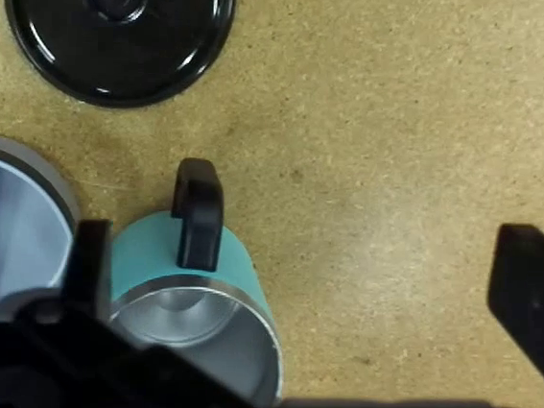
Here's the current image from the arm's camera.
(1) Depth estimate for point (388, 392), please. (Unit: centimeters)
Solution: 47.2 cm.
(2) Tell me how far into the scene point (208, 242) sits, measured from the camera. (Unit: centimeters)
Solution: 31.4 cm.
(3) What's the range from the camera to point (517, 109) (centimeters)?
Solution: 42.4 cm.
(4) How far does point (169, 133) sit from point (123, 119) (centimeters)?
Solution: 2.7 cm.
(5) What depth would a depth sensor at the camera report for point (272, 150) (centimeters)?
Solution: 40.9 cm.
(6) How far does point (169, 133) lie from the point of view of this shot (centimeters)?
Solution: 39.6 cm.
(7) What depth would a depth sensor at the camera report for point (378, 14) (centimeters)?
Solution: 39.5 cm.
